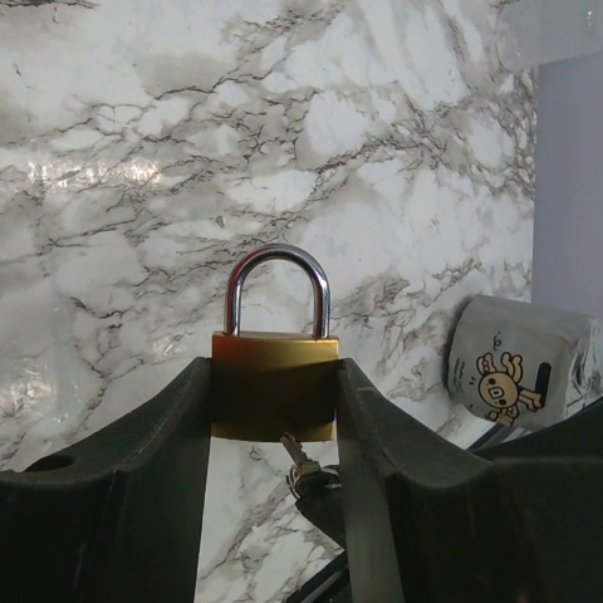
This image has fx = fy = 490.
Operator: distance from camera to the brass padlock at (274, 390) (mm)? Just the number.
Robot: 139
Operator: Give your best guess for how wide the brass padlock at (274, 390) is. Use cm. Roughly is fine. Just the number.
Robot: 4
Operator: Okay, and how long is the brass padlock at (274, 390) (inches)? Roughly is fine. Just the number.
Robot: 2
